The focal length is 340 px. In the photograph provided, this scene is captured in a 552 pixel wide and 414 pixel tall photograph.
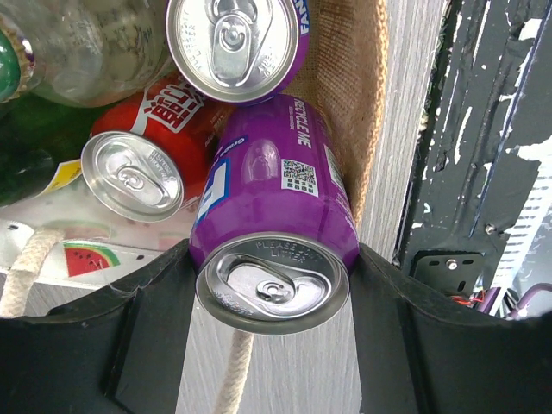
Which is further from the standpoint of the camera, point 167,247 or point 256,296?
point 167,247

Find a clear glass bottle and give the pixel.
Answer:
(87, 44)

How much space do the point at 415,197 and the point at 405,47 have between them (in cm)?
13.3

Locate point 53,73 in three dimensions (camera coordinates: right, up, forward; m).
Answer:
(-0.076, 0.046, 0.113)

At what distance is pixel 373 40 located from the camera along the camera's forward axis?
103 millimetres

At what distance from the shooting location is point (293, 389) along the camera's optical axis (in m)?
0.49

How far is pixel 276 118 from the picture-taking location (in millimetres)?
150

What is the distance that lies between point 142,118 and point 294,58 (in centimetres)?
7.4

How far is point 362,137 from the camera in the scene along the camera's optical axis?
128mm

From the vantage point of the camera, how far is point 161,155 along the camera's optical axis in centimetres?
16.1

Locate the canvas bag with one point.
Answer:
(349, 86)

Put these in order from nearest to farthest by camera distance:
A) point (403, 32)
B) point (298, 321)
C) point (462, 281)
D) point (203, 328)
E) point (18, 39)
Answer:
point (18, 39), point (298, 321), point (403, 32), point (462, 281), point (203, 328)

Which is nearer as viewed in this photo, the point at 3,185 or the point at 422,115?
the point at 3,185

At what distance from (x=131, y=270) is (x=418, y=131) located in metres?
0.24

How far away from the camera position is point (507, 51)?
0.803ft

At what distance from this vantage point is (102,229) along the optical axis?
0.20 m

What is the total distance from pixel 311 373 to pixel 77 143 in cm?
42.7

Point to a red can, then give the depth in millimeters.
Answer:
[142,165], 166 millimeters

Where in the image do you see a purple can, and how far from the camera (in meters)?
(272, 216), 0.108 meters

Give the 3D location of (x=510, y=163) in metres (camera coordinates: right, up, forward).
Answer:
(0.205, 0.039, 0.292)

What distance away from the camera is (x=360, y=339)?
117 millimetres
